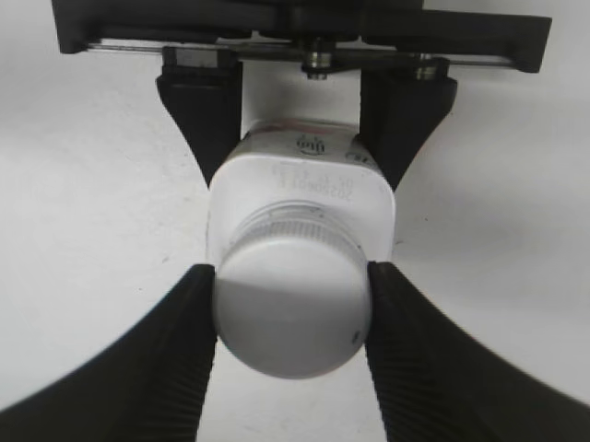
width of the cap in scene	3.7 centimetres
the cap or the bottle in front	the cap
